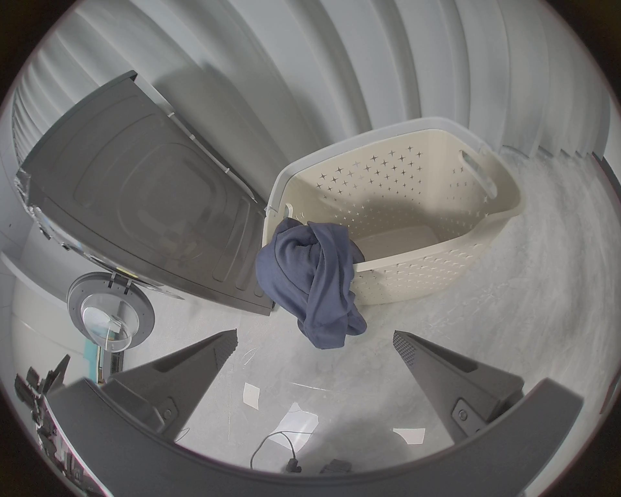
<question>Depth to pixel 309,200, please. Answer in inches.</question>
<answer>15.8 in.</answer>
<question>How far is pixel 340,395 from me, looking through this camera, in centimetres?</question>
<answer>37.6 cm.</answer>
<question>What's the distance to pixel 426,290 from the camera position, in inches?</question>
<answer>13.8 in.</answer>
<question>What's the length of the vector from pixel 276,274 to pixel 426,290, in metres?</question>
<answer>0.361 m.</answer>
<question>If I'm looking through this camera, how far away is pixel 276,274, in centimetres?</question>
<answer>19.9 cm.</answer>
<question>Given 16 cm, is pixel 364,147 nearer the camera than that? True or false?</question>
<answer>False.</answer>
